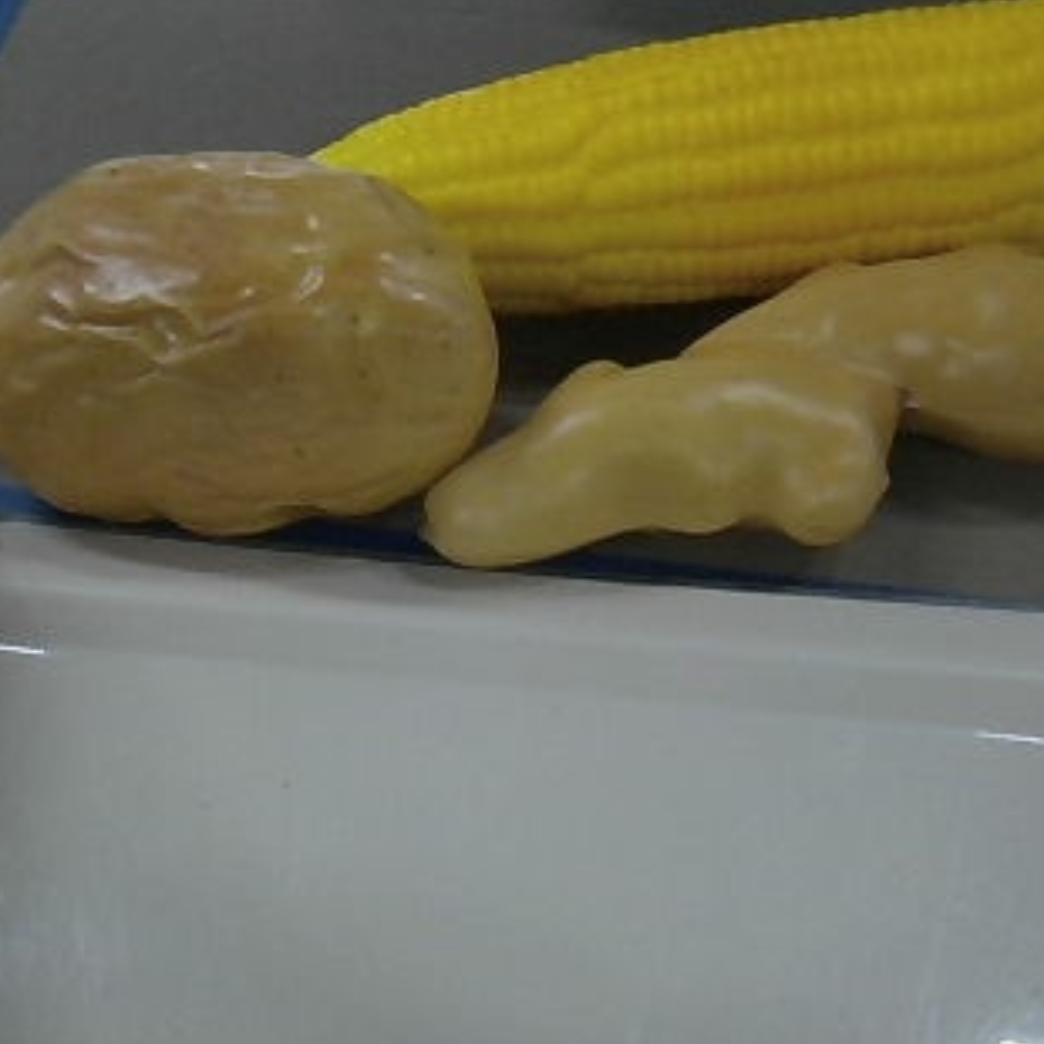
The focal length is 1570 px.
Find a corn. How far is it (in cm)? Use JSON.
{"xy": [681, 170], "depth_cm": 27.7}
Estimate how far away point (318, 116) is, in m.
0.351
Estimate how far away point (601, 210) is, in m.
0.277
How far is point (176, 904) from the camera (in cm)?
23.7
